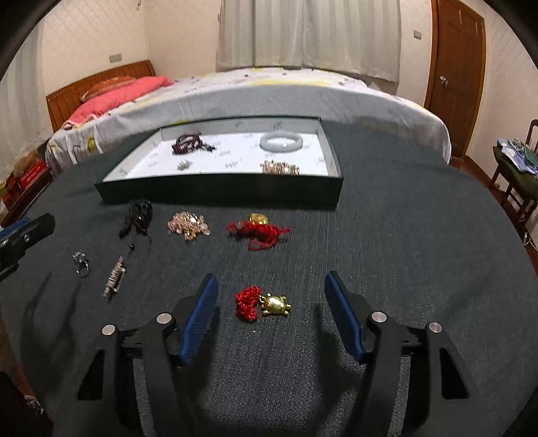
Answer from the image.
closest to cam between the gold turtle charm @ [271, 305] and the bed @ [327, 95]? gold turtle charm
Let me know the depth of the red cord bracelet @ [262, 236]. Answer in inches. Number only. 6.9
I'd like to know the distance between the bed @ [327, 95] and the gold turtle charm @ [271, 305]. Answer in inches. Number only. 20.5
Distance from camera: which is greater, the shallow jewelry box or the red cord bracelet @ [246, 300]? shallow jewelry box
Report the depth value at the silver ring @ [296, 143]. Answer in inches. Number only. 11.6
